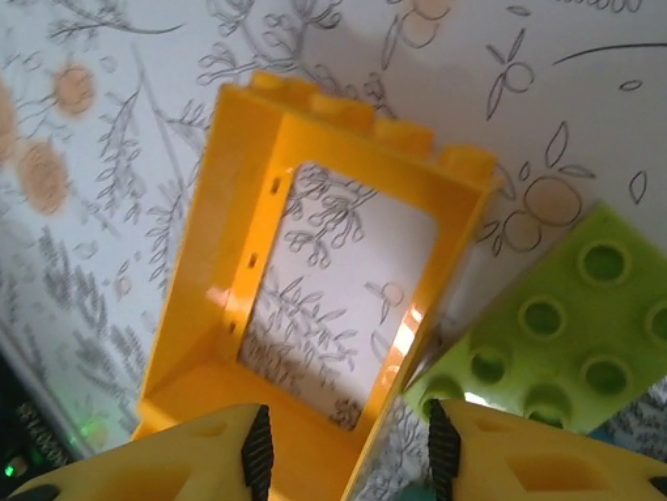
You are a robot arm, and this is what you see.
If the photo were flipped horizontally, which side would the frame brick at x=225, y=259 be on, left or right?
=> right
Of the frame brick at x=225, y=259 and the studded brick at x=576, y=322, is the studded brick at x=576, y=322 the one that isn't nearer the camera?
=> no
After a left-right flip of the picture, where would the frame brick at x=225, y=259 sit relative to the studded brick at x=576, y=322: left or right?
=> right
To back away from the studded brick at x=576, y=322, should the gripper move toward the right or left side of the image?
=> left
